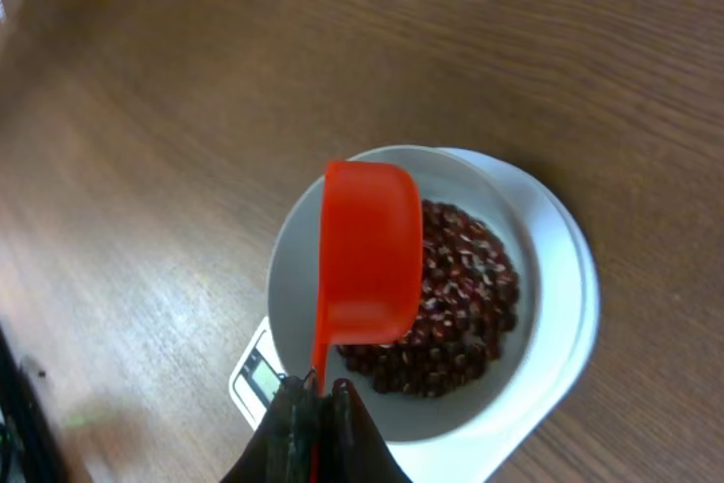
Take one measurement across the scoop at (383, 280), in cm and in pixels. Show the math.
Physical size ≈ 2.7 cm
Opposite edges: (319, 276), (420, 283)
Apparent size = √((420 − 319)² + (283 − 276)²) = 101 px
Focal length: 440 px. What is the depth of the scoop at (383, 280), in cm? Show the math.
Depth = focal length × physical size / apparent size = 440 × 2.7 / 101 = 11.8 cm
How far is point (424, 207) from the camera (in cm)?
21.6
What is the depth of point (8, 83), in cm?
67.9
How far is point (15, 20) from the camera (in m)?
0.710
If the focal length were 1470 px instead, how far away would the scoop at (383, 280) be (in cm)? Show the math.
Depth = focal length × physical size / apparent size = 1470 × 2.7 / 101 = 39.3 cm
